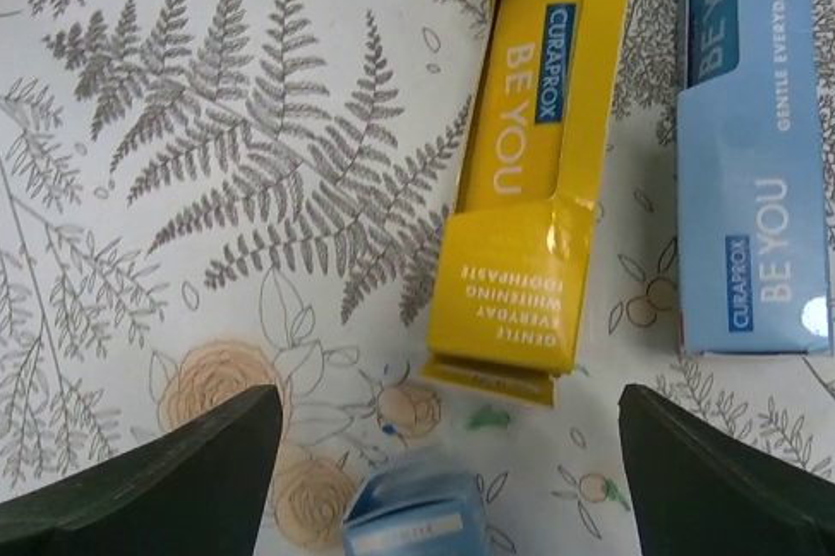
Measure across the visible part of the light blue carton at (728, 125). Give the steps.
Physical size ≈ 3.1 cm
Edges: (678, 128), (819, 122)
Size in the image = √((819 − 678)² + (128 − 122)²) = 141 px
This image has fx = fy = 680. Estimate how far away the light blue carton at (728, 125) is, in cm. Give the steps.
Depth = focal length × physical size ÷ size in the image = 680 × 3.1 ÷ 141 = 15.0 cm
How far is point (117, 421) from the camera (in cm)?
20.9
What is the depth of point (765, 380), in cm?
18.8
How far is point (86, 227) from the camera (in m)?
0.21
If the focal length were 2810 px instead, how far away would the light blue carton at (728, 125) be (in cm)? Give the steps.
Depth = focal length × physical size ÷ size in the image = 2810 × 3.1 ÷ 141 = 61.8 cm
